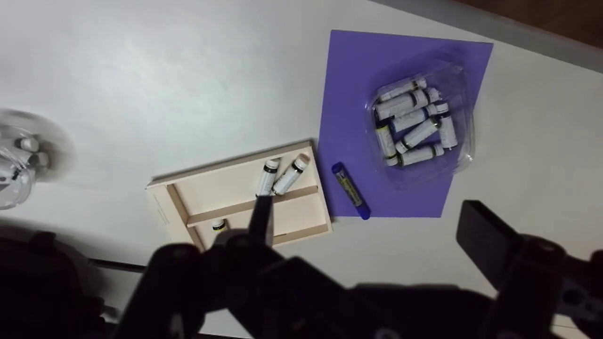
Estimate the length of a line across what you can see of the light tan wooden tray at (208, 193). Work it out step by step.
Real span ≈ 29.0 cm
Edges: (160, 225), (321, 185)
Apparent span = √((321 − 160)² + (225 − 185)²) = 166 px
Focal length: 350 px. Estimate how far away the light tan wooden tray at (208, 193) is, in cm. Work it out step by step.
Depth = focal length × real span ÷ apparent span = 350 × 29.0 ÷ 166 = 61.1 cm
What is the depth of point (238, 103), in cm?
54.6
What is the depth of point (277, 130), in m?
0.57
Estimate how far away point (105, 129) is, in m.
0.54
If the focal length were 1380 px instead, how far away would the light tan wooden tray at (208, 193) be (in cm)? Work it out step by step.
Depth = focal length × real span ÷ apparent span = 1380 × 29.0 ÷ 166 = 241.1 cm
